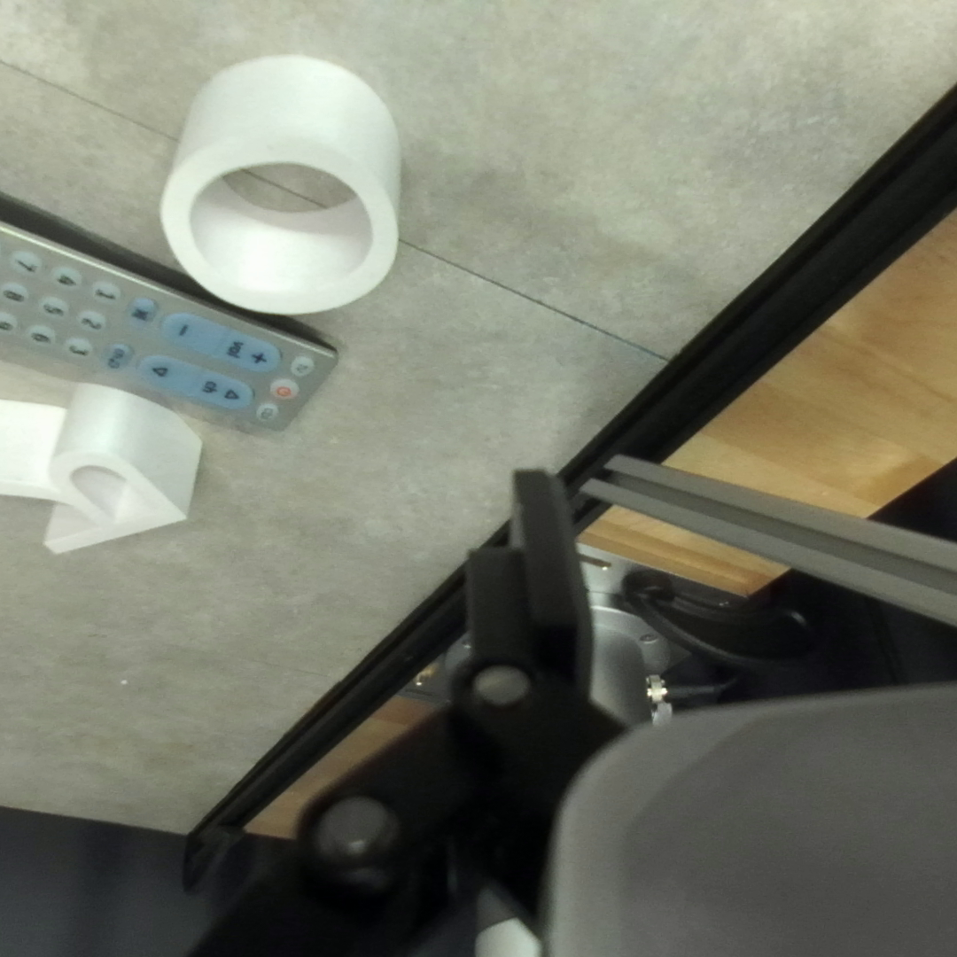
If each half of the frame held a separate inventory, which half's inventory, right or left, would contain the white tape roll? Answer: left
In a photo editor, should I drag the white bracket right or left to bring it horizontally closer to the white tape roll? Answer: right
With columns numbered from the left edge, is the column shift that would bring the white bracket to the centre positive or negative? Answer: positive
